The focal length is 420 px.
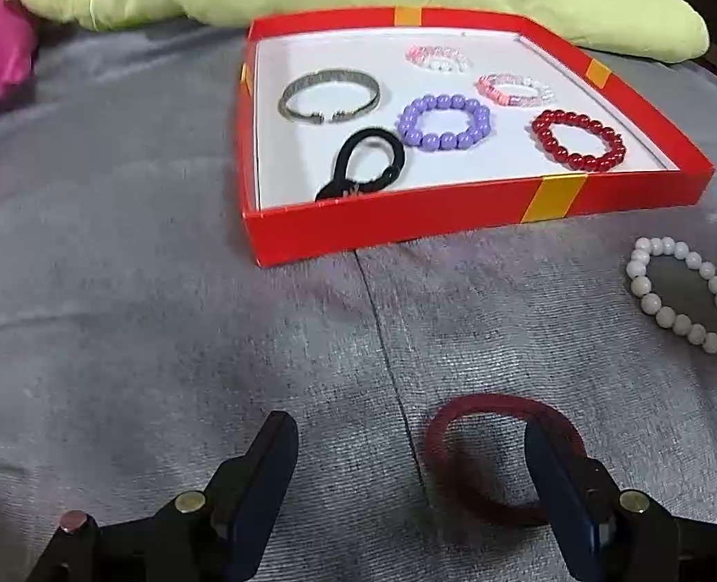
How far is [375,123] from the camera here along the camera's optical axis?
0.23m

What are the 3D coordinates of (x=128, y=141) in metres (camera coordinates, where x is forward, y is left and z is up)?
(0.248, 0.162, 0.103)

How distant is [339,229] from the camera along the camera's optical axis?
0.17 m

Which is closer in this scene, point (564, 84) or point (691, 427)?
point (691, 427)

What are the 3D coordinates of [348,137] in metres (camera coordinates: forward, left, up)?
(0.228, 0.007, 0.087)

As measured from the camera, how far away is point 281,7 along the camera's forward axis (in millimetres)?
337

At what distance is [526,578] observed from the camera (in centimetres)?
10.3

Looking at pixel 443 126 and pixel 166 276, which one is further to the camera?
pixel 443 126

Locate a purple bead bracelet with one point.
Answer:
(445, 122)

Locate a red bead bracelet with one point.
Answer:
[577,139]

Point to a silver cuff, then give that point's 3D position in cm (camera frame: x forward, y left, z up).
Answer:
[330,93], at (26.1, 2.2, 13.2)

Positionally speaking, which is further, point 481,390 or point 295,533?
point 481,390

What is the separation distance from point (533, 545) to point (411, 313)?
9.6 centimetres

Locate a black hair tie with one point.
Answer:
(364, 165)

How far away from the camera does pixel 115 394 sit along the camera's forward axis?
139mm

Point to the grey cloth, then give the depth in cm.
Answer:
(134, 320), 15.9 cm

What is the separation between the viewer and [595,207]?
18.8 cm

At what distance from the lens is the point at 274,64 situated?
29.8cm

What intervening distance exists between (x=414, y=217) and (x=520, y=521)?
123 mm

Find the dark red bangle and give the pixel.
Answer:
[478,457]

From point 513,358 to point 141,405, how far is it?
0.14 metres

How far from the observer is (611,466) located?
0.392ft

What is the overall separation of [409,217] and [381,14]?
270 mm
